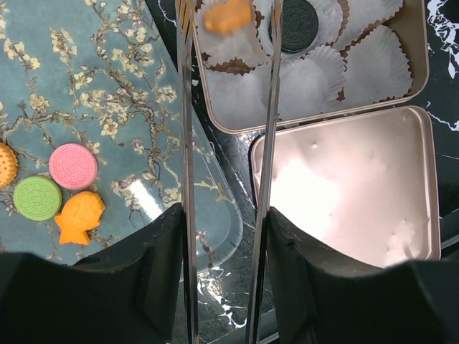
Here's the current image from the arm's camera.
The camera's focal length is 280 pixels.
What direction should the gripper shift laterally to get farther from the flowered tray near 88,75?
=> Right.
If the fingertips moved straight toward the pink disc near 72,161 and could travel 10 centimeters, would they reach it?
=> No.
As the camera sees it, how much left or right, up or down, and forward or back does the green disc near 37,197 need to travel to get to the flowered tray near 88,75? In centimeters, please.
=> Right 5.2 centimeters, up 11.6 centimeters and back 0.6 centimeters.
